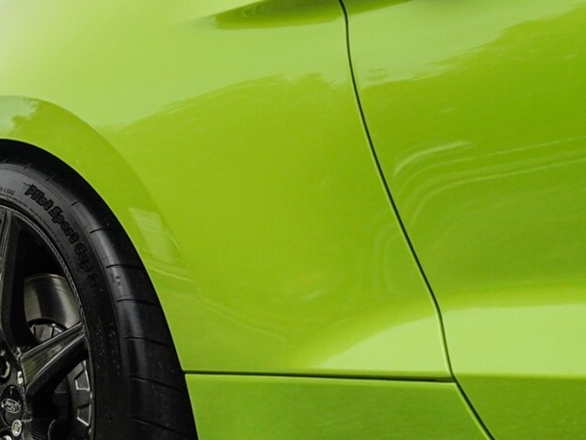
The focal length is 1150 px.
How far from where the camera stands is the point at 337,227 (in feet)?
4.75

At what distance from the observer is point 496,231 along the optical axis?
1.31m

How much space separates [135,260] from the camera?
66.3 inches

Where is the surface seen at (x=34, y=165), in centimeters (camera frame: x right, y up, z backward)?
(-42, 9, -185)

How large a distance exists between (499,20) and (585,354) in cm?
39

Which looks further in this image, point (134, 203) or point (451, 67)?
point (134, 203)

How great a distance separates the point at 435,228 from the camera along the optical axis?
136 cm

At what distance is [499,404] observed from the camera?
1.28 meters

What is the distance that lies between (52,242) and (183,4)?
41cm

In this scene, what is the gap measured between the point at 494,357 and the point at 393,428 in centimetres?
17

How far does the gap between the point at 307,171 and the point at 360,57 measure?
16 cm

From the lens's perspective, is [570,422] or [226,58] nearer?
[570,422]

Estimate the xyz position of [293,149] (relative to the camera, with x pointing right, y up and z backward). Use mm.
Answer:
(0, 91, -1487)

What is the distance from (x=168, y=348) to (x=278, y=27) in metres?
0.48

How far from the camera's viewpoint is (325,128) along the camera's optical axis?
57.6 inches

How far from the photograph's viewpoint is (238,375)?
1.54 m

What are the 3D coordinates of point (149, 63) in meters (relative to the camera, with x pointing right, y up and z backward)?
(-0.21, 0.23, -1.68)

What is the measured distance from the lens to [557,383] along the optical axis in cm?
124

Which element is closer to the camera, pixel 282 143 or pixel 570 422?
pixel 570 422

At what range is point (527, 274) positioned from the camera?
129 centimetres

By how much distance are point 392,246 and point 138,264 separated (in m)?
0.45
